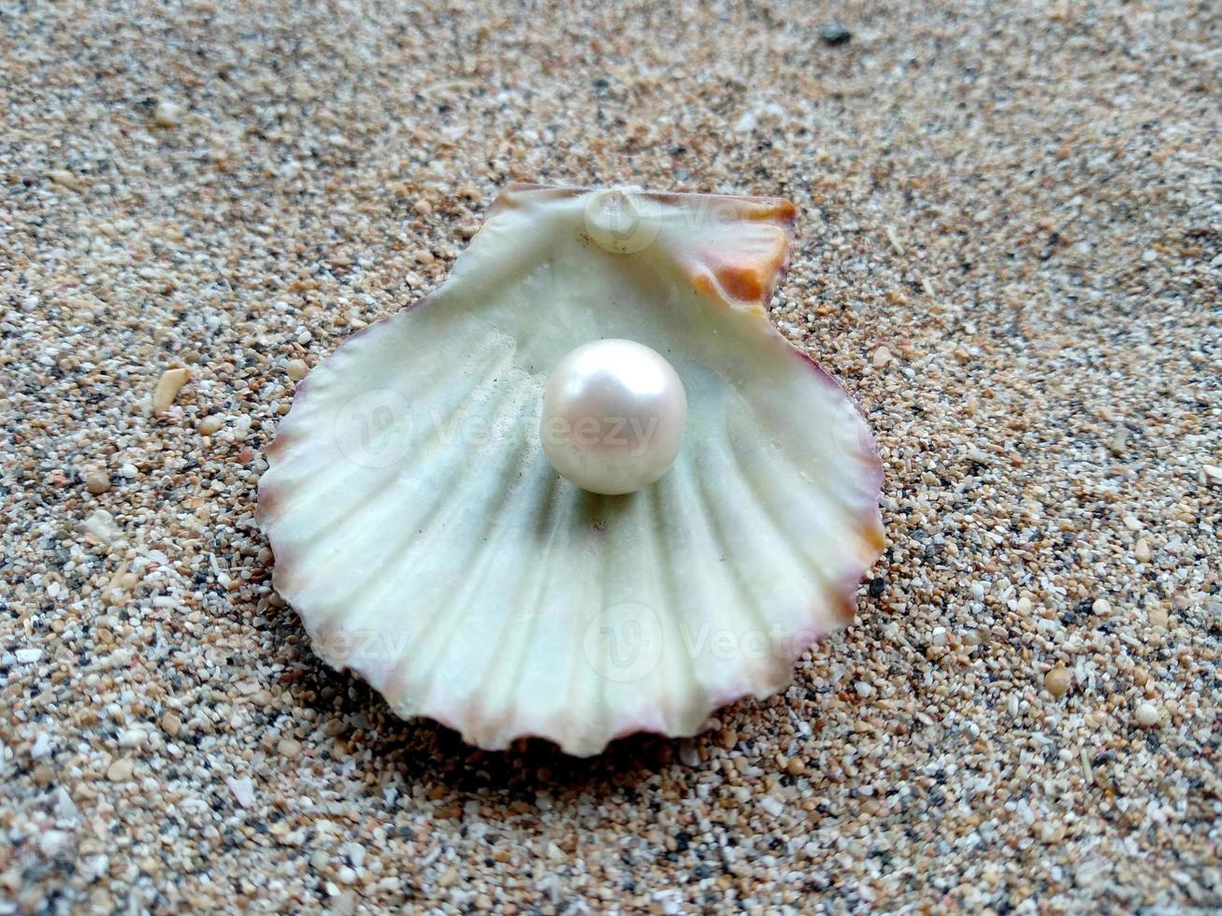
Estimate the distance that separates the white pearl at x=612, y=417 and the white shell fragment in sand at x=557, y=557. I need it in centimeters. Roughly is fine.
Estimated: 1 centimeter.

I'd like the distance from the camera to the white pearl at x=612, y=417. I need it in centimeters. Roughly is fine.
Looks like 9 centimeters.

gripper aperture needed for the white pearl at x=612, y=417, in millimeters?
About 10 millimeters, judging by the image.

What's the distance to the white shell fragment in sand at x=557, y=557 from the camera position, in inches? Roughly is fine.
Around 4 inches.

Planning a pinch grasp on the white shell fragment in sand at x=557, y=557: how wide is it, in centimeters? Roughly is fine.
Probably around 4 centimeters.

